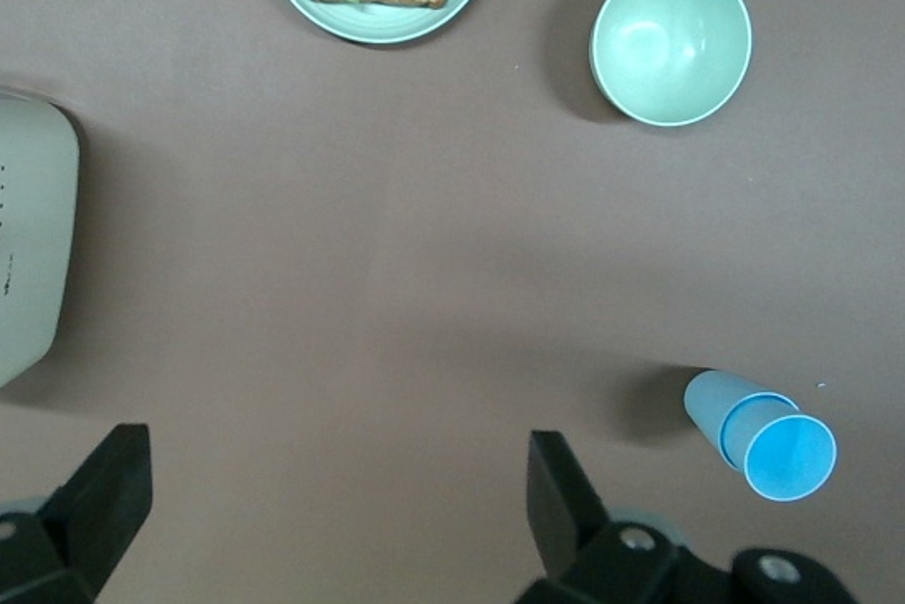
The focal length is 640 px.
Does the width of the cup exceed 100mm?
No.
